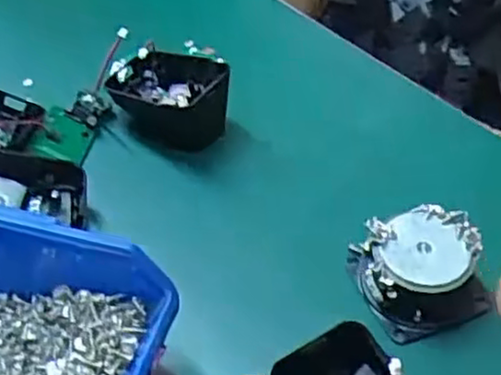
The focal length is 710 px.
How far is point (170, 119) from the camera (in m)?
0.39
